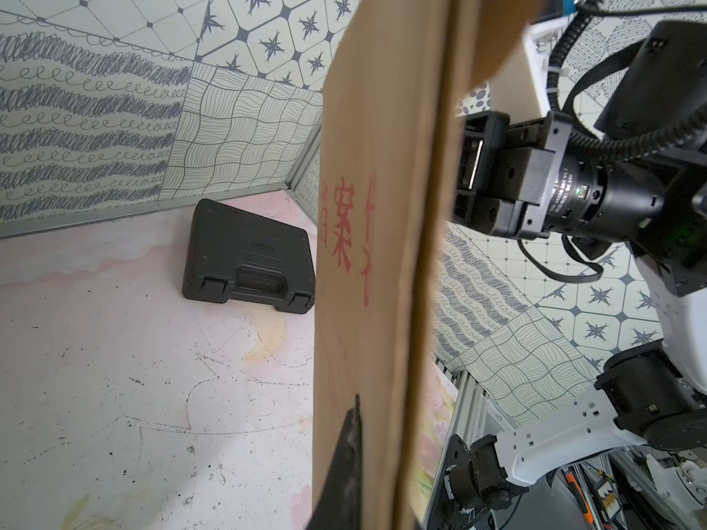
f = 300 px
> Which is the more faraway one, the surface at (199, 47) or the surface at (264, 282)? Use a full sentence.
Looking at the surface at (199, 47) and the surface at (264, 282), the one further back is the surface at (264, 282).
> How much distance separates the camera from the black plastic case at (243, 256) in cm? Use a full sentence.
From the viewpoint of this photo, the black plastic case at (243, 256) is 54.3 centimetres away.
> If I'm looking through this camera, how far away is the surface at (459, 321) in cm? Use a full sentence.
The depth of the surface at (459, 321) is 80.5 centimetres.
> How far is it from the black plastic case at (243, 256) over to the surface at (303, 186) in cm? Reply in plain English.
Straight-line distance, the black plastic case at (243, 256) to the surface at (303, 186): 44.7 centimetres.
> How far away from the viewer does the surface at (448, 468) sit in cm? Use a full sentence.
The depth of the surface at (448, 468) is 57.4 centimetres.
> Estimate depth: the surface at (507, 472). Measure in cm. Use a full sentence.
In camera coordinates, the surface at (507, 472) has a depth of 44.5 centimetres.
